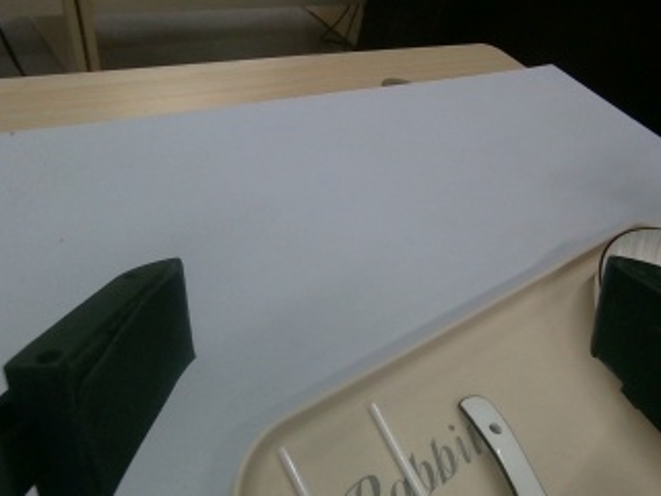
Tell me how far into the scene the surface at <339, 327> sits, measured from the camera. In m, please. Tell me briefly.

Relative to the camera, the surface at <339, 327> sits at a depth of 0.239m.

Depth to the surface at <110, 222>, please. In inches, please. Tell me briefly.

The camera is separated from the surface at <110, 222> by 10.0in.

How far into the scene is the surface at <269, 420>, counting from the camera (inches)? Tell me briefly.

The depth of the surface at <269, 420> is 7.8in.

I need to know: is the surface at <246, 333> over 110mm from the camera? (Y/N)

Y

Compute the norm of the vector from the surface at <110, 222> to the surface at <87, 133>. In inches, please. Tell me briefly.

The distance of the surface at <110, 222> from the surface at <87, 133> is about 3.4in.

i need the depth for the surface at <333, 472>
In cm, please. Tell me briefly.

The surface at <333, 472> is at a depth of 18.6cm.

